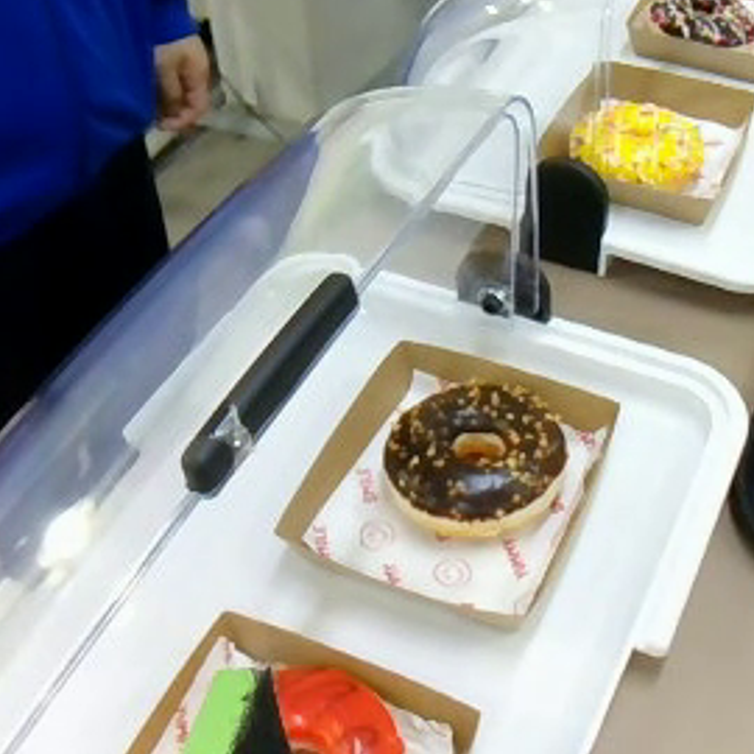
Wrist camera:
<question>will need to grip the chocolate donut located at (x=476, y=453), how wide is it
Answer in cm. Roughly is fine. Don't use digits.</question>
<answer>Nine centimetres.</answer>
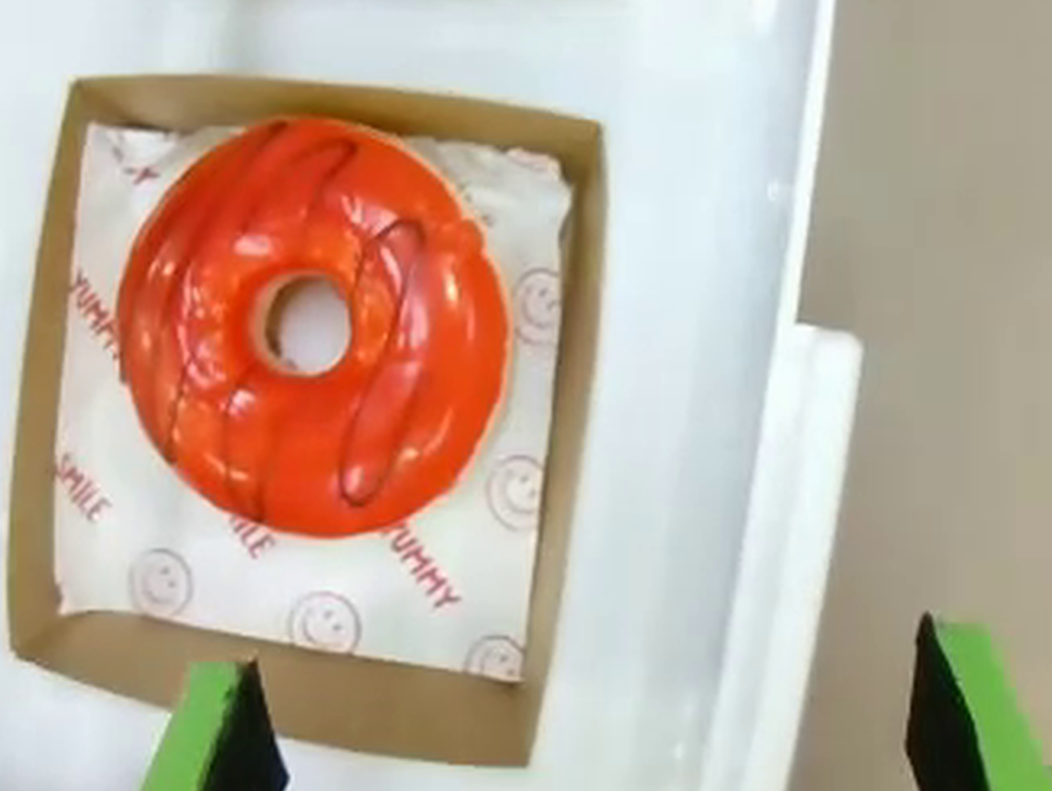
<question>will need to grip the red-iced donut located at (x=330, y=453), how wide is it
Answer in cm. Roughly is fine. Don't use digits.</question>
<answer>Nine centimetres.</answer>
